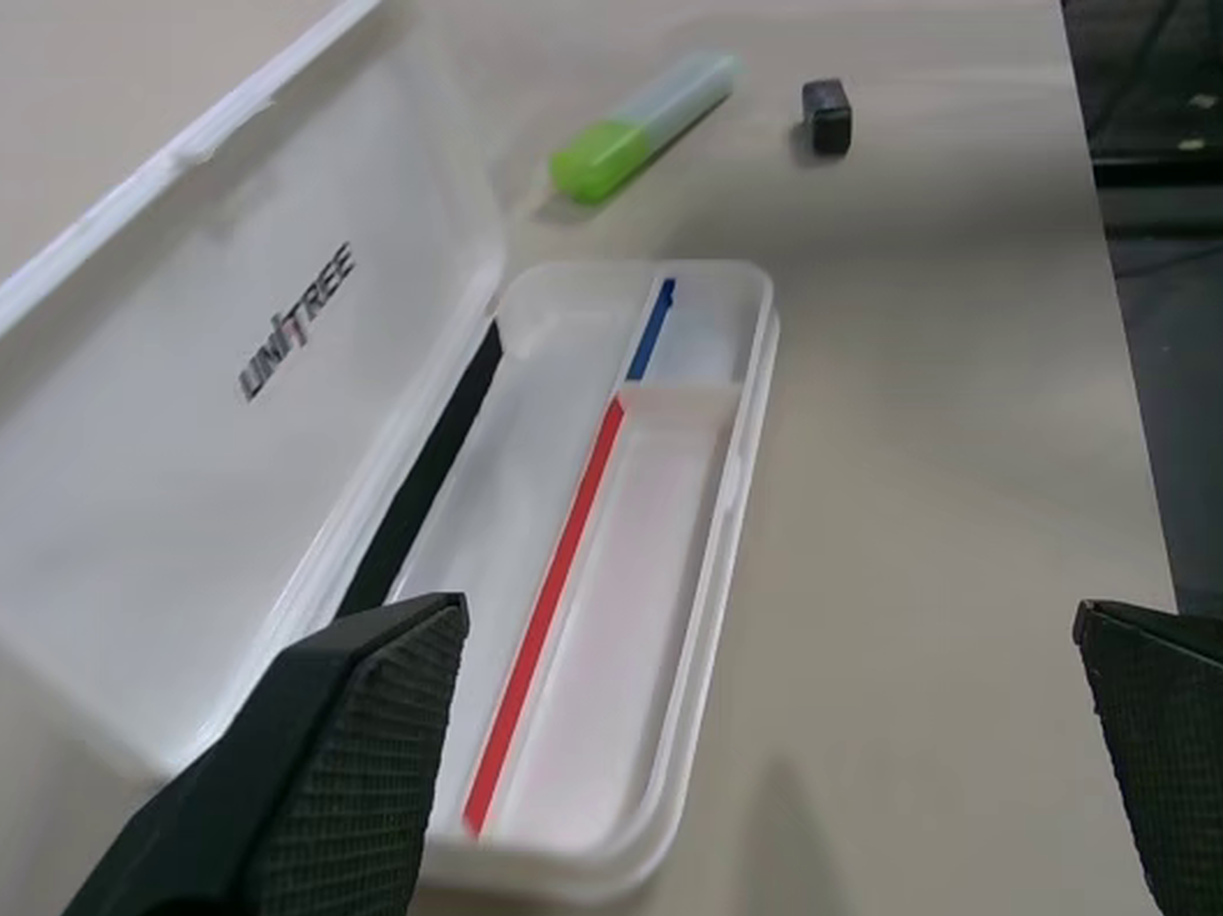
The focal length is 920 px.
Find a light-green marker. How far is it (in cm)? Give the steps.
Location: (641, 121)
Edge pixels: (624, 101), (663, 151)
Size in the image = sqrt((663 - 624)**2 + (151 - 101)**2) = 63 px
Real size ~ 2.5 cm
Distance from the camera = focal length * real size / size in the image = 920 * 2.5 / 63 = 36.5 cm
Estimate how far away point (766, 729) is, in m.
0.185
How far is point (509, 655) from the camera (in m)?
0.196
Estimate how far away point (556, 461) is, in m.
0.238
